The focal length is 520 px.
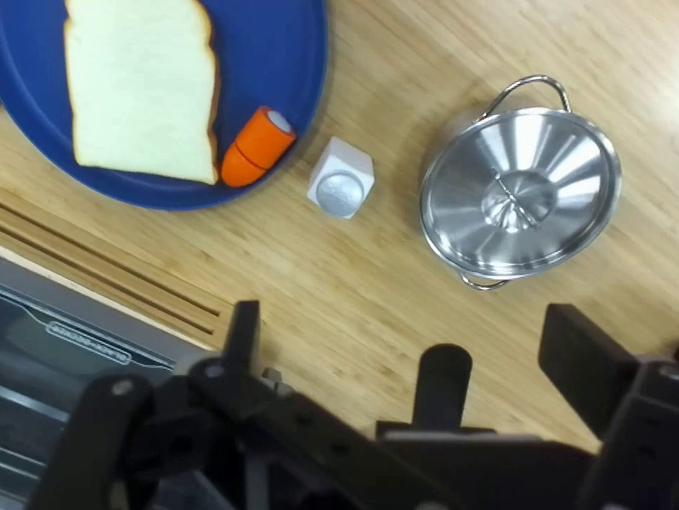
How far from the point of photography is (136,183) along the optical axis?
0.409m

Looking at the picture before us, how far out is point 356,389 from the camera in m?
0.525

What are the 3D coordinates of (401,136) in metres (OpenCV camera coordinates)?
(0.045, -0.087, 0.387)

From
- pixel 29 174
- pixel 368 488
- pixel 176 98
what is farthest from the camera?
pixel 29 174

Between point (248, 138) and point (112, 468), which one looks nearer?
point (112, 468)

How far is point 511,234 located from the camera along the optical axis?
0.358 m

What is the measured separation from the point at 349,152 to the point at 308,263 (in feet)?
0.382

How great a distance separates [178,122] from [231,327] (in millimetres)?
274

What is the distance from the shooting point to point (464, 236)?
368 mm

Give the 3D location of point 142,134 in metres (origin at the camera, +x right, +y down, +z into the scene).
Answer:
(-0.145, -0.089, 0.374)

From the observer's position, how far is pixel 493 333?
18.79 inches

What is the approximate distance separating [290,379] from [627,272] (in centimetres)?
31.7

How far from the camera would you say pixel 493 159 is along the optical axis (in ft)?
1.091

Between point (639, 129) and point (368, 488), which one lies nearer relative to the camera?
point (368, 488)

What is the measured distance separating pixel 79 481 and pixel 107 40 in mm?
337

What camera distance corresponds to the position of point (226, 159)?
0.379 m

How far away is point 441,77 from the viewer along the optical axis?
0.364 meters

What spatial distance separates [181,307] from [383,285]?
175mm

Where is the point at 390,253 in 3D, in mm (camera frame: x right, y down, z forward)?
(42, -1, 440)

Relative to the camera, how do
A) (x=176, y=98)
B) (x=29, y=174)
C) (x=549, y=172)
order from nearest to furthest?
(x=549, y=172), (x=176, y=98), (x=29, y=174)

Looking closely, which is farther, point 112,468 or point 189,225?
point 189,225

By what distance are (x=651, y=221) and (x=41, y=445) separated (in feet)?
1.755

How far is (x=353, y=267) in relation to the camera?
44.8 centimetres
